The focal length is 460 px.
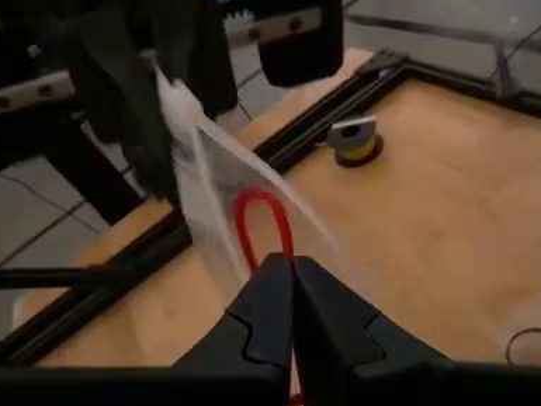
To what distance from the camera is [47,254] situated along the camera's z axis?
7.594ft

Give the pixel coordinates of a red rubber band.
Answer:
[262,232]

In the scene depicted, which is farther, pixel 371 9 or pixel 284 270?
pixel 371 9

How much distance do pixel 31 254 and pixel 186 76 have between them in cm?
258.8

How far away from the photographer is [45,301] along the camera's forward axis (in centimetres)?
68.6

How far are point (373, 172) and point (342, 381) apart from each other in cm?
53.1

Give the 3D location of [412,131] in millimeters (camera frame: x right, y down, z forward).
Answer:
(181, -92, 598)

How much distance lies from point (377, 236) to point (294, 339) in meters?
0.429

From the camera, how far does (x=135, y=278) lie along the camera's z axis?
0.627 m

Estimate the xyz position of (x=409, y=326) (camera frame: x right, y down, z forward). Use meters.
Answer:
(0.123, 0.110, 0.415)

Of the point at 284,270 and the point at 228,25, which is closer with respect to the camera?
the point at 284,270

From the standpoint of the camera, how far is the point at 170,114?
6.06 inches

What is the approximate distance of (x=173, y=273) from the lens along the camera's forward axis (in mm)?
615

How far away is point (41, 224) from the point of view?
2.607 meters

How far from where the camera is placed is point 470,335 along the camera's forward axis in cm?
38.7

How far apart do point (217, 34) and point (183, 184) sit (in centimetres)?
7.8

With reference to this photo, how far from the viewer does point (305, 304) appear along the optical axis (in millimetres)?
82

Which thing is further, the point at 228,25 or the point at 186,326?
the point at 186,326
